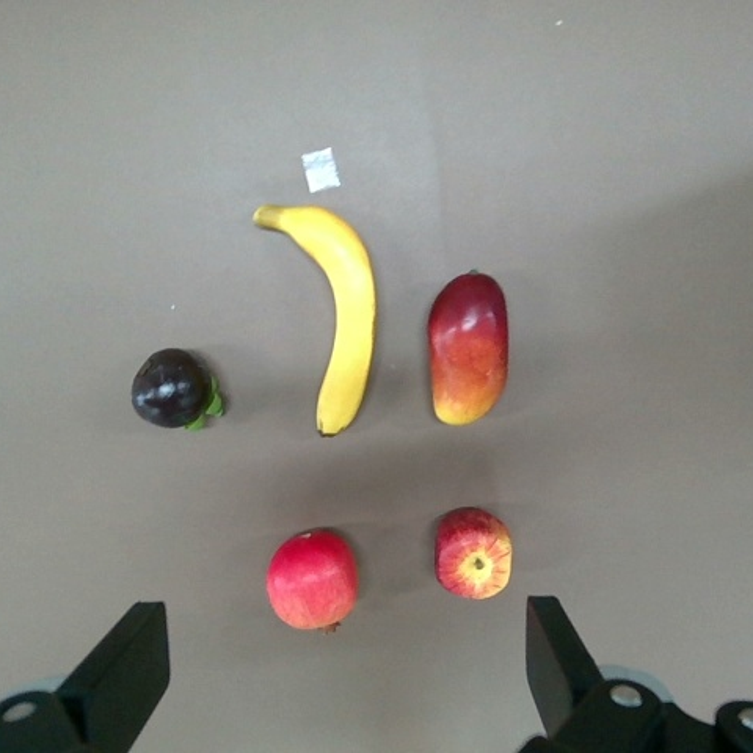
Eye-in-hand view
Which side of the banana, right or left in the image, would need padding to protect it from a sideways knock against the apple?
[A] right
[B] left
[A]
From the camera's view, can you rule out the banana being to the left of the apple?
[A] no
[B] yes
[A]
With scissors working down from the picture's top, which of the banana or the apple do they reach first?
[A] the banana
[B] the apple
[A]
